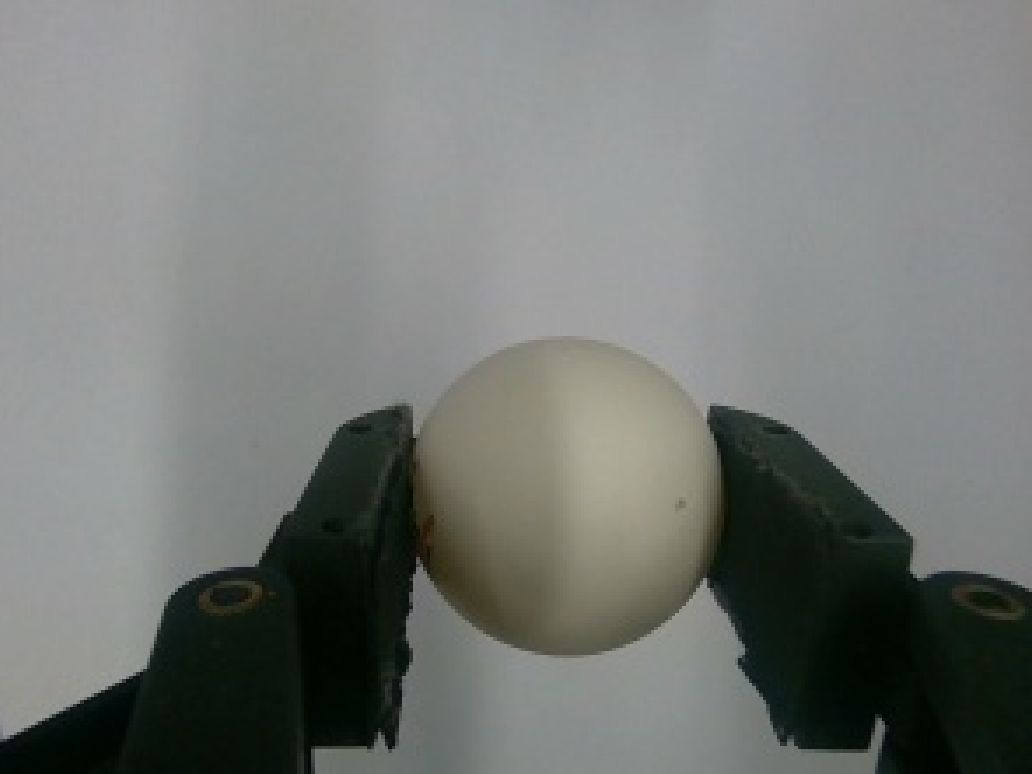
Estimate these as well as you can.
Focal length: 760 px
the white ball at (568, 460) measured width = 3 cm.
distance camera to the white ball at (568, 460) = 8 cm.
